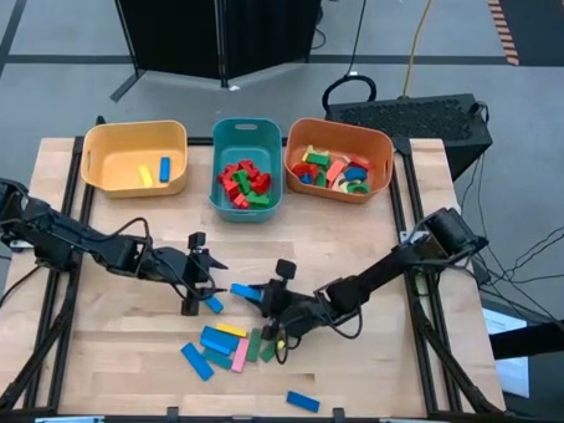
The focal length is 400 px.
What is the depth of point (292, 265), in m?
0.916
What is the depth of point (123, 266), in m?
0.776
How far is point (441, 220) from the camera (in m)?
0.669
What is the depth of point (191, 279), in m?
0.802
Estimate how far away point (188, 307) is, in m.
0.829
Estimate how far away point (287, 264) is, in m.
0.903
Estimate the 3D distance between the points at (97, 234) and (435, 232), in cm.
61.1
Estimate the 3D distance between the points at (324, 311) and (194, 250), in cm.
29.1
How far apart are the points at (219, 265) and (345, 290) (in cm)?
28.3
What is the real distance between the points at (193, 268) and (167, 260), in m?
0.081
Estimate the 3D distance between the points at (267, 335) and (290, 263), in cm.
16.6
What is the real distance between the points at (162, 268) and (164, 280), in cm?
9.9
